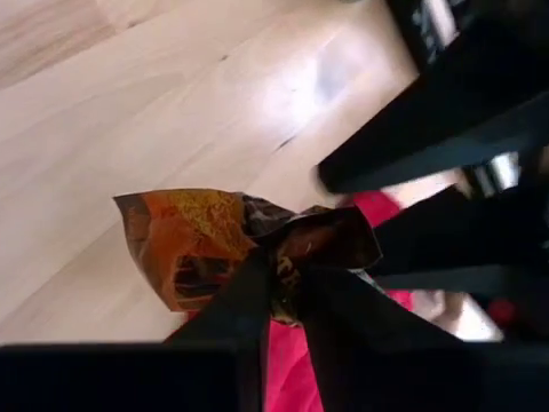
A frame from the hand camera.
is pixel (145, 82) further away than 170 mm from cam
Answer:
Yes
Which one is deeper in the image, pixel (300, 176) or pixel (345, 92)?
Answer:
Pixel (345, 92)
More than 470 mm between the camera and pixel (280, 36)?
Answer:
No
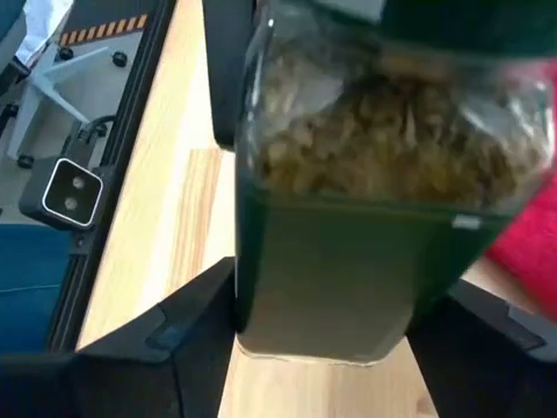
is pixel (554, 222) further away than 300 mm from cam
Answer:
No
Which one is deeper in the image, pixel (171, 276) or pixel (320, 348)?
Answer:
Pixel (171, 276)
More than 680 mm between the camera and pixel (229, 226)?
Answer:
No
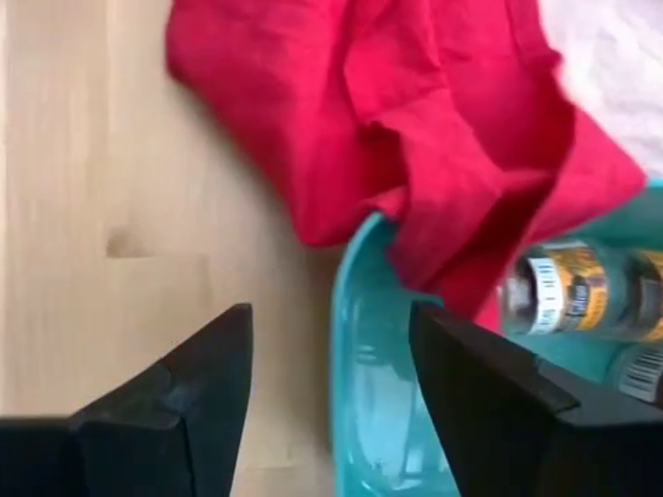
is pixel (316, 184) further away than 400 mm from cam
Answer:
No
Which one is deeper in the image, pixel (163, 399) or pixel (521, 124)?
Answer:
Pixel (521, 124)
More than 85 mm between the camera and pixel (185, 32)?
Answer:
Yes
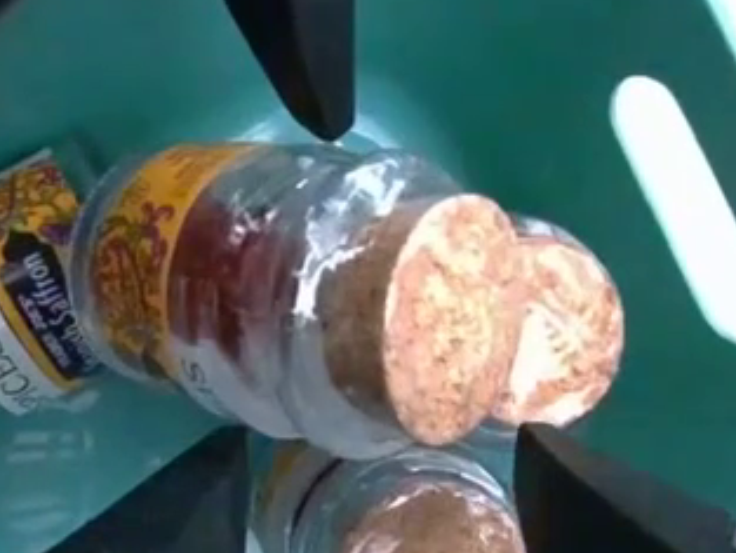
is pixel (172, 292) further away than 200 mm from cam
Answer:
No
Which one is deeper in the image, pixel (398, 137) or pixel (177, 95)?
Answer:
Pixel (398, 137)
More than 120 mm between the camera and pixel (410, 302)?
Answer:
No
